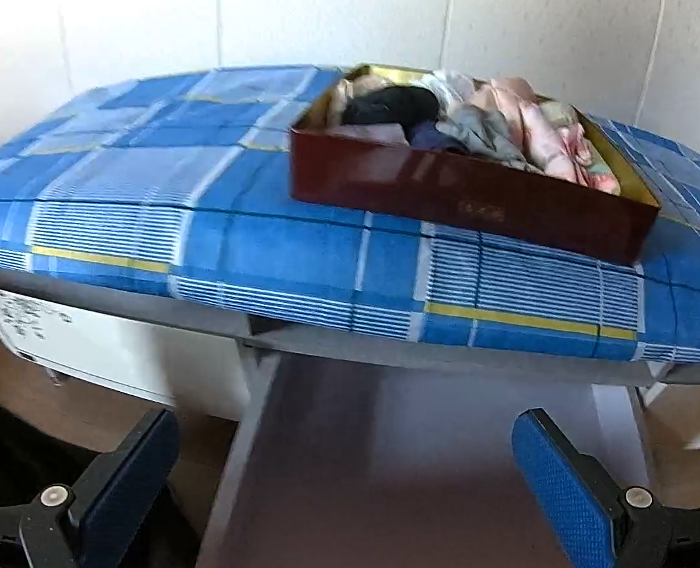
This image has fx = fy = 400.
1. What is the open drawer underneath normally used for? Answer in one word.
Storage
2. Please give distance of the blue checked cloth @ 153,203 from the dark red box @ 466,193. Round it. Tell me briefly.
Straight line: 27 cm.
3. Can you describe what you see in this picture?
An open dark red box of folded or bundled fabric items sits on a blue checked cloth, with an empty open drawer below and two gripper fingers at the bottom edge.
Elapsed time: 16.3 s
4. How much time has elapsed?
The elapsed time is 16.3 s.
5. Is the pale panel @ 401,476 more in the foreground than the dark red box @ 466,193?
no
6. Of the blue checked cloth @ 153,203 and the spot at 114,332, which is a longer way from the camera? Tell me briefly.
The spot at 114,332 is further away.
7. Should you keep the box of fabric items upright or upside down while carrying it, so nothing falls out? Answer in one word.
Upright
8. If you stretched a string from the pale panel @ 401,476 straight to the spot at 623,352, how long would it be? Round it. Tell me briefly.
About 30 cm.
